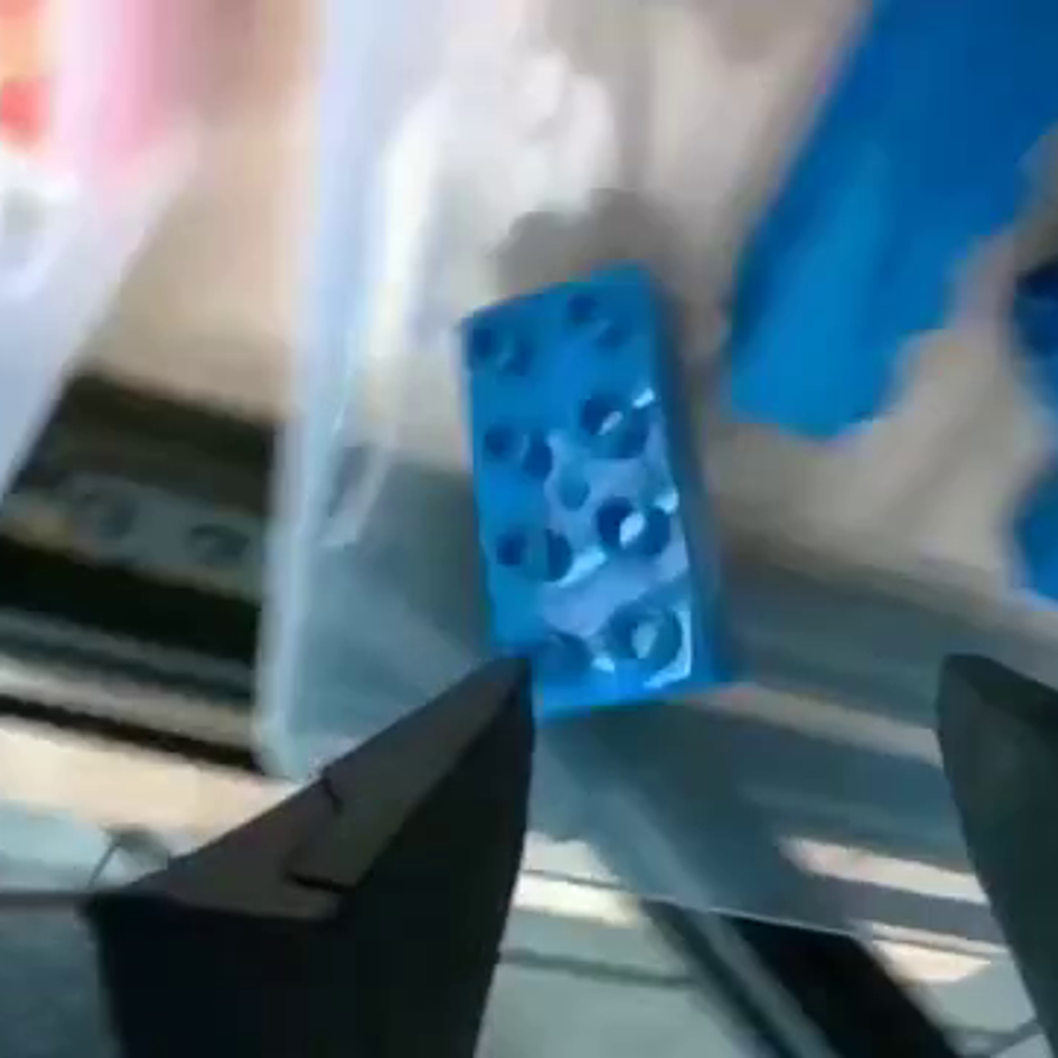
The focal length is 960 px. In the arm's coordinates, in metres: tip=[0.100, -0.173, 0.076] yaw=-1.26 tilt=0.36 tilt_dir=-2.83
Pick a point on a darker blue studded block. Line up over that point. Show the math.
Darker blue studded block: pixel (586, 486)
Going straight down, the gripper lands at: (703, 341)
Error right in the picture ≈ -0.019 m
Error up in the picture ≈ -0.001 m
Picture right, in the arm's axes = (cos(yaw), sin(yaw)) = (cos(-1.26), sin(-1.26)) = (0.306, -0.952)
Picture up, in the arm's axes = (-sin(yaw), cos(yaw)) = (0.952, 0.306)
Move = error right × picture right + error up × picture up = -0.019 × (0.306, -0.952) + (-0.001) × (0.952, 0.306) = (-0.007, 0.018) m
New position = tip + move = (0.100, -0.173) + (-0.007, 0.018) = (0.093, -0.155) m
Length of the move = √((-0.007)² + 0.018²) = 0.019 m
Lined up before moving (within 0.02 m)? 0.019 < 0.02, so yes
